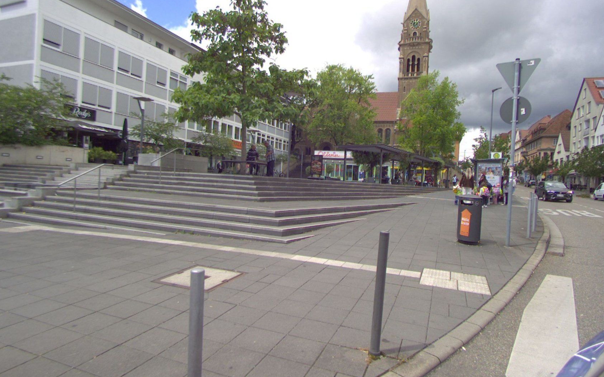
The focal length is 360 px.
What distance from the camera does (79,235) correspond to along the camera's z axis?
777 cm

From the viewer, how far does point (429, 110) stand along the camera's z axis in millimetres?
54033

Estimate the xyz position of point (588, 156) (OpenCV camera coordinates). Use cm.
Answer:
(3143, -346, 3934)

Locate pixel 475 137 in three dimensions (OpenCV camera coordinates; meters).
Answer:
(15.80, -4.52, 32.57)

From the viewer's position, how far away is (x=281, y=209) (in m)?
8.65

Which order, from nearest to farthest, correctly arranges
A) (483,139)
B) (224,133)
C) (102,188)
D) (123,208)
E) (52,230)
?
1. (52,230)
2. (123,208)
3. (102,188)
4. (483,139)
5. (224,133)

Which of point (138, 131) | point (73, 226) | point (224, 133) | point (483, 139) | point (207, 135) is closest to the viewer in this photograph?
point (73, 226)

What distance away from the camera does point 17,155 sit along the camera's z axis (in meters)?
18.4

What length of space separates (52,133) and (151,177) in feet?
42.8

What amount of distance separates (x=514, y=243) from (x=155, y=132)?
28.5m

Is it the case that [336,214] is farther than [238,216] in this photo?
Yes

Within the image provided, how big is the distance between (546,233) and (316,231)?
622 centimetres

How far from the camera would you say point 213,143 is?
41.9 metres

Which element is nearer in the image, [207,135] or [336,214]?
[336,214]

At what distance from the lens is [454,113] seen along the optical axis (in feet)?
180

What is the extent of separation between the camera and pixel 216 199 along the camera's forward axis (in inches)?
408

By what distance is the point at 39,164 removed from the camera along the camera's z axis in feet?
58.7

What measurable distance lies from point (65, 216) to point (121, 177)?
13.6ft

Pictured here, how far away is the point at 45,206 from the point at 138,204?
3.35 m

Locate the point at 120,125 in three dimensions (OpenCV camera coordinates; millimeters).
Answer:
(-15387, -5169, 30003)

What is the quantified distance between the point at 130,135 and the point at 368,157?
67.3 ft

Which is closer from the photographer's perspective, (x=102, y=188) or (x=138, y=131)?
(x=102, y=188)

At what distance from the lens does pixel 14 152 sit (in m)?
18.2
